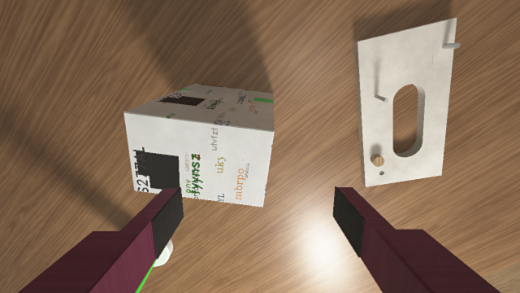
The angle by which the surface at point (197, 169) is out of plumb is 90°.
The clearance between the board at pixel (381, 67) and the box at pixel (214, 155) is 11.5 cm.
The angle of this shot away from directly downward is 23°.
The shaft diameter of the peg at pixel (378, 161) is 1.6 cm.
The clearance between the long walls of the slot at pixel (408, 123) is 4.1 cm.
